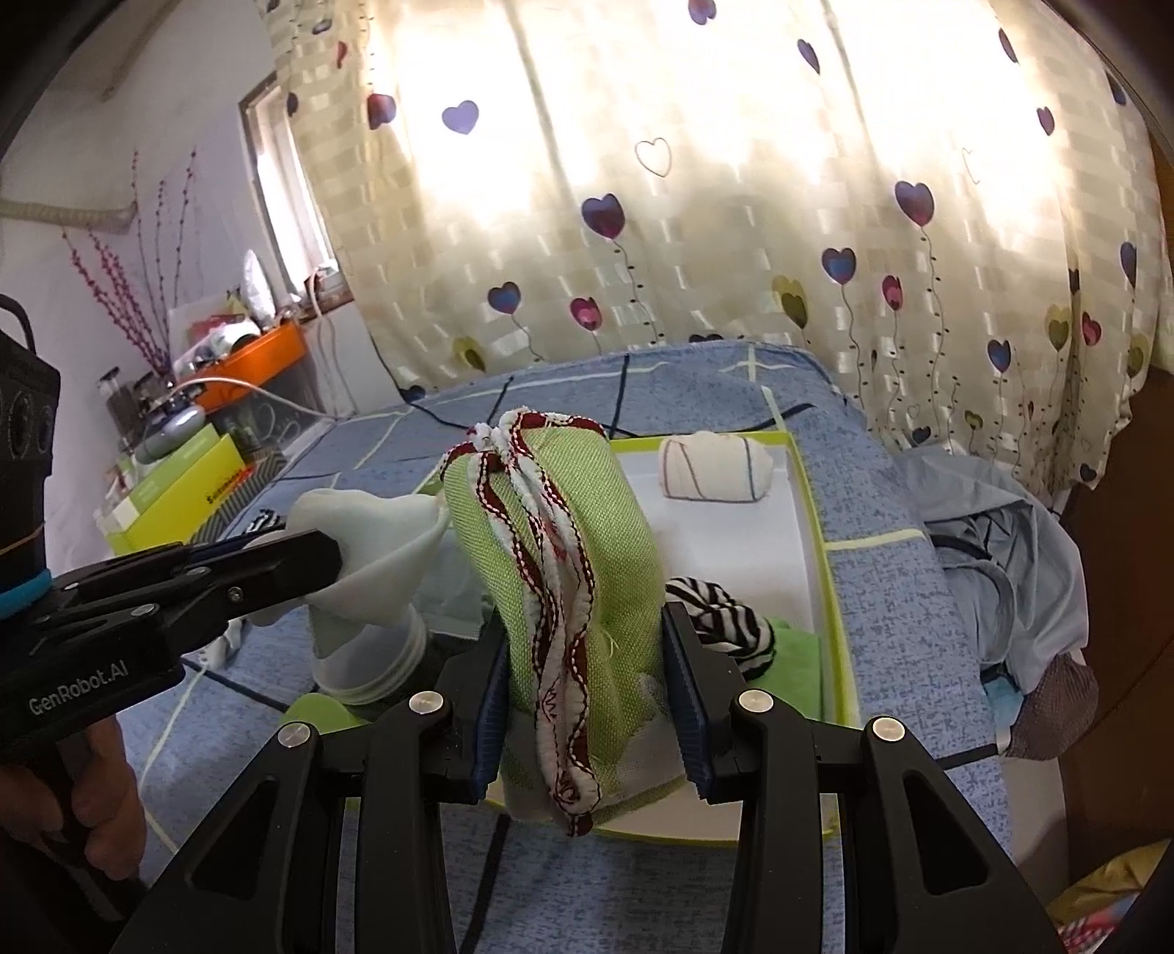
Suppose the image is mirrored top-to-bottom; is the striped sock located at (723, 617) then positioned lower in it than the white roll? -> no
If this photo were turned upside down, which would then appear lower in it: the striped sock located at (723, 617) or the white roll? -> the white roll
